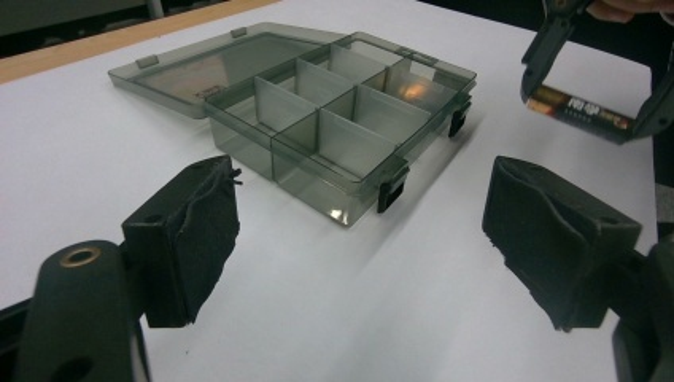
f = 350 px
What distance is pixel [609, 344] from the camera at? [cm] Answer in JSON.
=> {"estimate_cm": 18.1}
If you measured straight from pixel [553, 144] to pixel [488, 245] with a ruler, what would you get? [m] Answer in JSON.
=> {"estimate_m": 0.162}
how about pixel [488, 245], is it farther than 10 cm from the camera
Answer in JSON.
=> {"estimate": true}
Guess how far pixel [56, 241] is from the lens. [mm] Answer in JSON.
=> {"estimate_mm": 193}
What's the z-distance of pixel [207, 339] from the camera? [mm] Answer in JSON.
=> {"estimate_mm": 163}
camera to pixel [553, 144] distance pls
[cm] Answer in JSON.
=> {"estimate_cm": 31.8}
